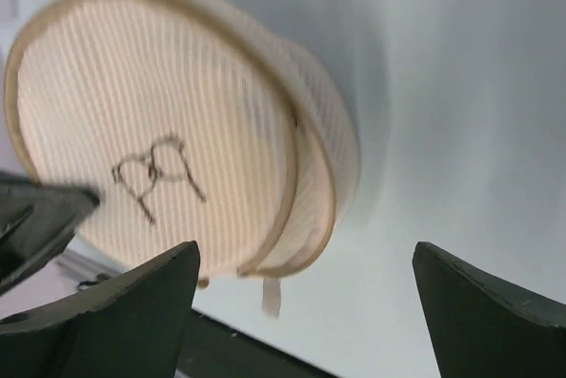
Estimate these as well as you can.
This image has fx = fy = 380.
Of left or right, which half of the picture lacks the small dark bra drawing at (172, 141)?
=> right
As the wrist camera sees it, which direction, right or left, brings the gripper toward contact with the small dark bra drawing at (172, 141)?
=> left
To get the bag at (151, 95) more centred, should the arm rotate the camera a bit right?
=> no
